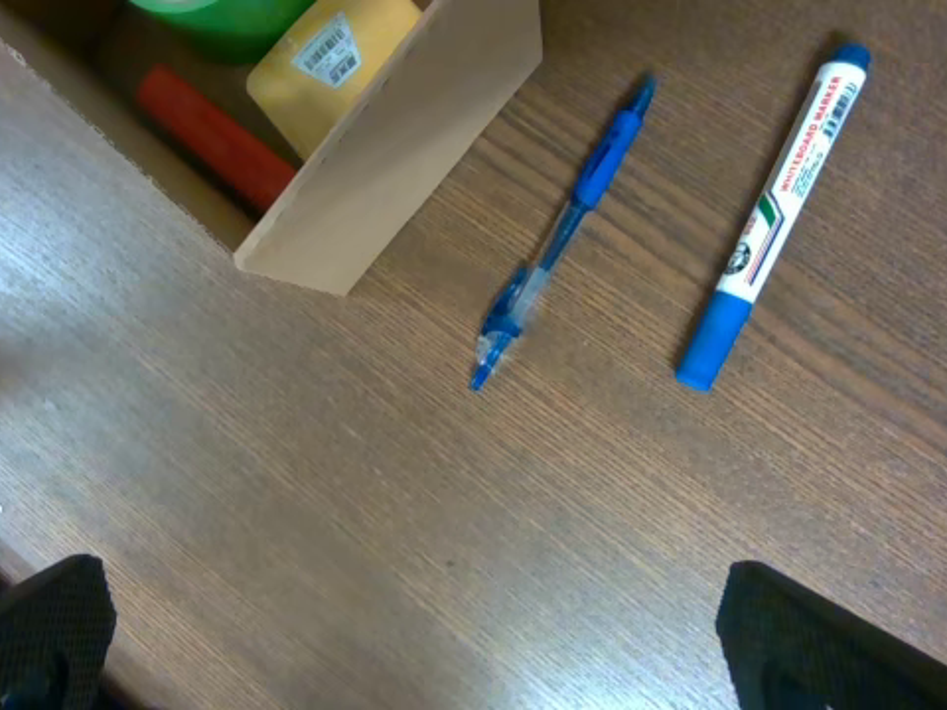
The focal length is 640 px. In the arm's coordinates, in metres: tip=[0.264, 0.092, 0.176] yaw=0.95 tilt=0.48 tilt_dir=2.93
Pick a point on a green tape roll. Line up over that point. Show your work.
Green tape roll: at (233, 28)
Going straight down, the gripper lands at: (508, 438)
Gap right in the picture ≈ -0.113 m
Gap up in the picture ≈ 0.174 m
Picture right, in the arm's axes = (cos(yaw), sin(yaw)) = (cos(0.95), sin(0.95)) = (0.582, 0.813)
Picture up, in the arm's axes = (-sin(yaw), cos(yaw)) = (-0.813, 0.582)
Move = gap right * picture right + gap up * picture up = -0.113 * (0.582, 0.813) + 0.174 * (-0.813, 0.582) = (-0.207, 0.009) m
Goal = tip + move = (0.264, 0.092) + (-0.207, 0.009) = (0.057, 0.101) m
Length of the move = sqrt((-0.207)^2 + 0.009^2) = 0.207 m
Lined up before moving (within 0.02 m)? 0.207 >= 0.02, so no
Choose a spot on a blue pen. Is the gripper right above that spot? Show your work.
Blue pen: at (513, 306)
Going straight down, the gripper lands at: (508, 438)
Gap right in the picture ≈ 0.003 m
Gap up in the picture ≈ 0.056 m
Picture right, in the arm's axes = (cos(yaw), sin(yaw)) = (cos(0.95), sin(0.95)) = (0.582, 0.813)
Picture up, in the arm's axes = (-sin(yaw), cos(yaw)) = (-0.813, 0.582)
Move = gap right * picture right + gap up * picture up = 0.003 * (0.582, 0.813) + 0.056 * (-0.813, 0.582) = (-0.044, 0.035) m
Goal = tip + move = (0.264, 0.092) + (-0.044, 0.035) = (0.220, 0.127) m
Length of the move = sqrt((-0.044)^2 + 0.035^2) = 0.056 m
Lined up (within 0.02 m)? 0.056 >= 0.02, so no
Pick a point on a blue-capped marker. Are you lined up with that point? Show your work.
Blue-capped marker: at (843, 75)
Going straight down, the gripper lands at: (508, 438)
Gap right in the picture ≈ 0.124 m
Gap up in the picture ≈ 0.139 m
Picture right, in the arm's axes = (cos(yaw), sin(yaw)) = (cos(0.95), sin(0.95)) = (0.582, 0.813)
Picture up, in the arm's axes = (-sin(yaw), cos(yaw)) = (-0.813, 0.582)
Move = gap right * picture right + gap up * picture up = 0.124 * (0.582, 0.813) + 0.139 * (-0.813, 0.582) = (-0.041, 0.182) m
Goal = tip + move = (0.264, 0.092) + (-0.041, 0.182) = (0.223, 0.274) m
Length of the move = sqrt((-0.041)^2 + 0.182^2) = 0.187 m
Lined up (within 0.02 m)? 0.187 >= 0.02, so no
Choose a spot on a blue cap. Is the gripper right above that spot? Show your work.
Blue cap: at (728, 308)
Going straight down, the gripper lands at: (508, 438)
Gap right in the picture ≈ 0.085 m
Gap up in the picture ≈ 0.053 m
Picture right, in the arm's axes = (cos(yaw), sin(yaw)) = (cos(0.95), sin(0.95)) = (0.582, 0.813)
Picture up, in the arm's axes = (-sin(yaw), cos(yaw)) = (-0.813, 0.582)
Move = gap right * picture right + gap up * picture up = 0.085 * (0.582, 0.813) + 0.053 * (-0.813, 0.582) = (0.006, 0.100) m
Goal = tip + move = (0.264, 0.092) + (0.006, 0.100) = (0.270, 0.192) m
Length of the move = sqrt(0.006^2 + 0.100^2) = 0.100 m
Lined up (within 0.02 m)? 0.100 >= 0.02, so no
